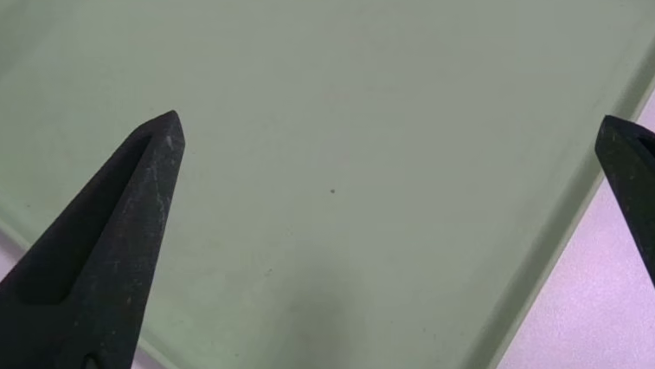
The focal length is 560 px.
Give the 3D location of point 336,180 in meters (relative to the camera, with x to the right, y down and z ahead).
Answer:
(0.004, -0.002, 0.231)

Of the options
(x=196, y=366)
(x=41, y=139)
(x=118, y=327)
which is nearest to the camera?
(x=118, y=327)

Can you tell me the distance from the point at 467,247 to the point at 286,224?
7.3 cm

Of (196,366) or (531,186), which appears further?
(531,186)

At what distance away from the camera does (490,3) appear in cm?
26.3

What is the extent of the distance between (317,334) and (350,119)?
0.089m

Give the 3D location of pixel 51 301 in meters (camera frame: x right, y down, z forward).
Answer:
(-0.037, 0.016, 0.077)

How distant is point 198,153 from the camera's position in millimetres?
232

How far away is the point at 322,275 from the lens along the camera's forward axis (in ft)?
0.717

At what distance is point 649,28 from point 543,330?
0.524 feet

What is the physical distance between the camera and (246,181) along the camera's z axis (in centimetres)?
22.9

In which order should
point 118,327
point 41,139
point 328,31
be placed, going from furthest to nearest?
point 328,31, point 41,139, point 118,327

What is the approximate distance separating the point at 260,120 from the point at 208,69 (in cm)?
3.4

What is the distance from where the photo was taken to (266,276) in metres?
0.218

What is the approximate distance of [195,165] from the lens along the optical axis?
230 mm

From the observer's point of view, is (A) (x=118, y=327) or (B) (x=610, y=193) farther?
(B) (x=610, y=193)

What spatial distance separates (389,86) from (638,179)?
0.153 meters

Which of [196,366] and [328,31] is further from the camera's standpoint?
[328,31]

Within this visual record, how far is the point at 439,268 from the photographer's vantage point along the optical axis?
8.72 inches

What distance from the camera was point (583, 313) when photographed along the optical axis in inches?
8.65

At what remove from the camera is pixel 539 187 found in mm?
234

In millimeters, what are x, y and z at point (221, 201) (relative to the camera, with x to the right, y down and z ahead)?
(-42, 6, 226)

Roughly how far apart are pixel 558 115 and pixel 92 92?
20.4cm
